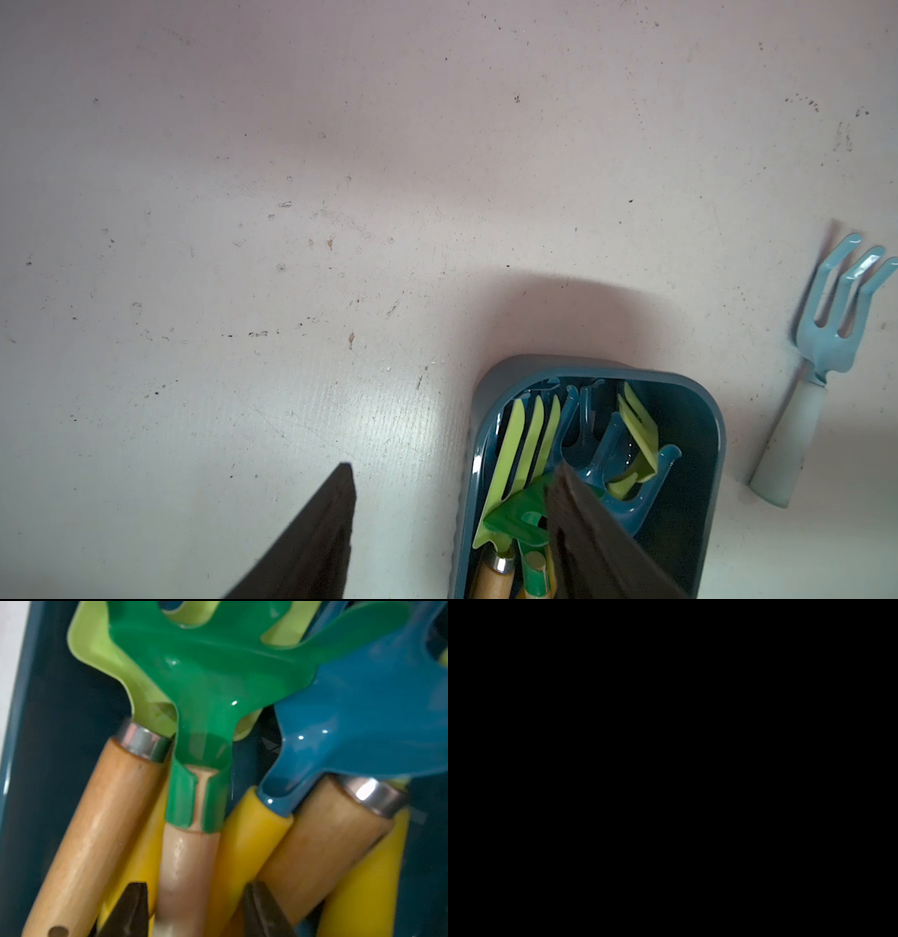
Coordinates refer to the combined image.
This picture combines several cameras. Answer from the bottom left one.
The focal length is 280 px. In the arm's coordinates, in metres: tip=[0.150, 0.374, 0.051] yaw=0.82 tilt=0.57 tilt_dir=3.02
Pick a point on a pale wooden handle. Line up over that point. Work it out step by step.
Pale wooden handle: at (183, 880)
Spot straight below the gripper: (205, 899)
Offset right in the image ~ 0.000 m
Offset up in the image ~ 0.013 m
Image right, in the arm's axes = (cos(yaw), sin(yaw)) = (cos(0.82), sin(0.82)) = (0.682, 0.731)
Image up, in the arm's axes = (-sin(yaw), cos(yaw)) = (-0.731, 0.682)
Move = offset right * image right + offset up * image up = 0.000 * (0.682, 0.731) + 0.013 * (-0.731, 0.682) = (-0.010, 0.009) m
Goal = tip + move = (0.150, 0.374) + (-0.010, 0.009) = (0.140, 0.383) m
Length of the move = sqrt((-0.010)**2 + 0.009**2) = 0.013 m
Lined up to begin with (within 0.02 m)? 0.013 < 0.02, so yes
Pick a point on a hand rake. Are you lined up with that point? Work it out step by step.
Hand rake: at (204, 662)
Spot straight below the gripper: (205, 899)
Offset right in the image ~ 0.002 m
Offset up in the image ~ 0.072 m
Image right, in the arm's axes = (cos(yaw), sin(yaw)) = (cos(0.82), sin(0.82)) = (0.682, 0.731)
Image up, in the arm's axes = (-sin(yaw), cos(yaw)) = (-0.731, 0.682)
Move = offset right * image right + offset up * image up = 0.002 * (0.682, 0.731) + 0.072 * (-0.731, 0.682) = (-0.051, 0.051) m
Goal = tip + move = (0.150, 0.374) + (-0.051, 0.051) = (0.099, 0.425) m
Length of the move = sqrt((-0.051)**2 + 0.051**2) = 0.072 m
Lined up (within 0.02 m)? 0.072 >= 0.02, so no
